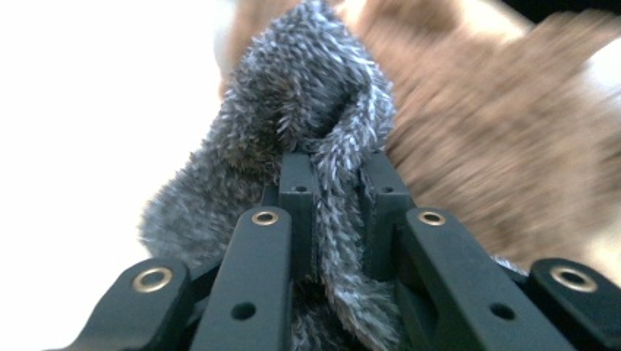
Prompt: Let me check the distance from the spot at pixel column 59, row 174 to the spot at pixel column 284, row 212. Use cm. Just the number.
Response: 18.3

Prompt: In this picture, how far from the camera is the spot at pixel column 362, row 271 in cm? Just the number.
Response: 8.4

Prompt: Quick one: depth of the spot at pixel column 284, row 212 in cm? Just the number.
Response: 7.6

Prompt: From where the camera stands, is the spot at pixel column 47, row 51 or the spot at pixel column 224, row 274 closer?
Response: spot at pixel column 224, row 274

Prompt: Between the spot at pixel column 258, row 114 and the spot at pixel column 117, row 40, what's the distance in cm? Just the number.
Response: 23.5

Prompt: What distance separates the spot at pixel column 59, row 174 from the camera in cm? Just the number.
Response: 18.8

